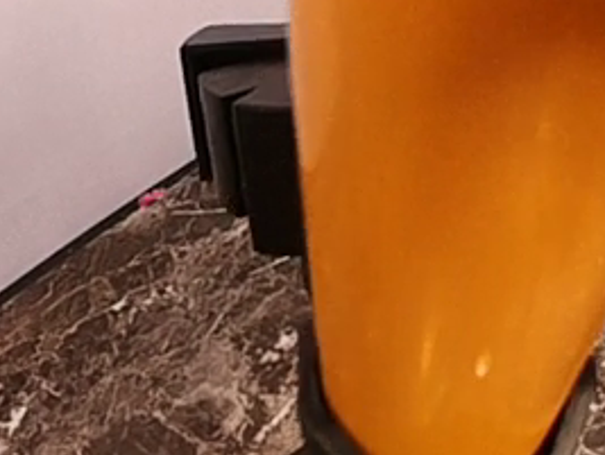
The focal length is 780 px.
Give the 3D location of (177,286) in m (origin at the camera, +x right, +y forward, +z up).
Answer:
(-0.076, 0.472, -0.035)

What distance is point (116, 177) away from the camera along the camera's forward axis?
558 millimetres

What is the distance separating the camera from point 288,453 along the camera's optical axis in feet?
1.208

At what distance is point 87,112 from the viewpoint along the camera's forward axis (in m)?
0.514

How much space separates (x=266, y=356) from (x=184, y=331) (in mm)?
53

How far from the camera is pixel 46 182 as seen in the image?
511 mm

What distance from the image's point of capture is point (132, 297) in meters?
0.469

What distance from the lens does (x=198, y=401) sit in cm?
40.0

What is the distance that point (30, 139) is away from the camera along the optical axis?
0.488 meters

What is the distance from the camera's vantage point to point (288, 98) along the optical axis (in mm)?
162

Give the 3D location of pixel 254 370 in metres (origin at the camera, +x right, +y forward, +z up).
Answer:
(-0.026, 0.413, -0.076)

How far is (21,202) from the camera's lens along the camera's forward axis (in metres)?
0.501

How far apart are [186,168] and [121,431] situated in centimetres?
25.3

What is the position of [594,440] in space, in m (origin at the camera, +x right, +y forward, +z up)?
(0.143, 0.352, -0.104)
